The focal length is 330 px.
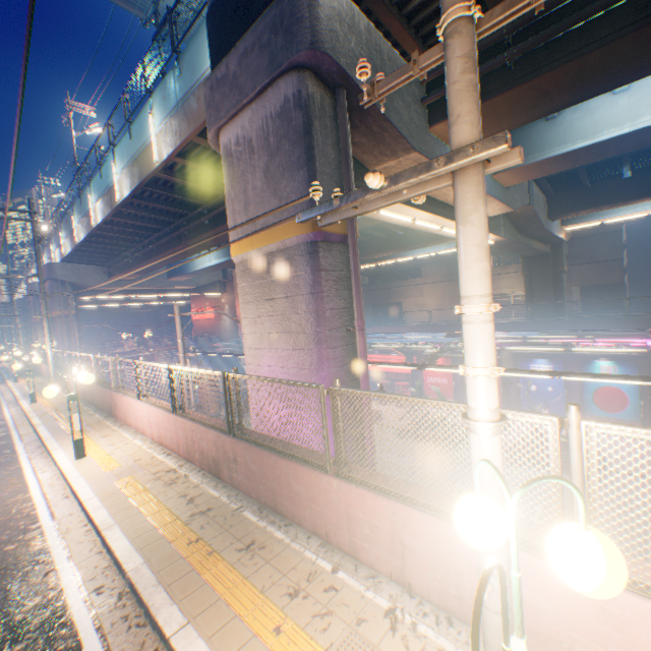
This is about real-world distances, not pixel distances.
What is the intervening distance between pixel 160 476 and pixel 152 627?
11.8ft

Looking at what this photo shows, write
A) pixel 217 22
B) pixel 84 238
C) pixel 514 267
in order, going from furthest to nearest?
pixel 514 267 → pixel 84 238 → pixel 217 22

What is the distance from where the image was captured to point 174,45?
34.5 ft

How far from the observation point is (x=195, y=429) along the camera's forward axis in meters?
7.07

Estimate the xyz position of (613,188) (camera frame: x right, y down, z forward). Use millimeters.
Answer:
(16418, -7789, 18531)

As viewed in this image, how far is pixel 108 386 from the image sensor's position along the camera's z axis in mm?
11766

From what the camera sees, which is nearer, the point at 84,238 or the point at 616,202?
the point at 616,202

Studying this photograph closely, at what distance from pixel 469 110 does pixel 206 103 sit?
8.50 m

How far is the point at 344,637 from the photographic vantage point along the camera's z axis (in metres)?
3.22

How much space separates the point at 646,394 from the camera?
1897 cm

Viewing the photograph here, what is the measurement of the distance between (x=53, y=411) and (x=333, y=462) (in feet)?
48.2

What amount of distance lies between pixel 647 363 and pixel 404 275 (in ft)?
124

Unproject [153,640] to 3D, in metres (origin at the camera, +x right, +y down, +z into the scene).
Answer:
(-1.88, 3.44, 3.56)

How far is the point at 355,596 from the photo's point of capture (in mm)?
3656

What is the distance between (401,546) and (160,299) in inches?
2056

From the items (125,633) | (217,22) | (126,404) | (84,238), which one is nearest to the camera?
(125,633)

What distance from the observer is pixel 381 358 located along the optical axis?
31000 millimetres

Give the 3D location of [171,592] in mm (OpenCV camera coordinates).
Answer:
(-1861, 3225, 3932)

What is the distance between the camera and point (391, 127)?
24.7 feet

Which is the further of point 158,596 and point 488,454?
point 158,596

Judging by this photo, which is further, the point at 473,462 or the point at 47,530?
the point at 47,530

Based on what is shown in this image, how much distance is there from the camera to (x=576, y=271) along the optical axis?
37.0 meters

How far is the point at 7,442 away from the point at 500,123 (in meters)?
17.9
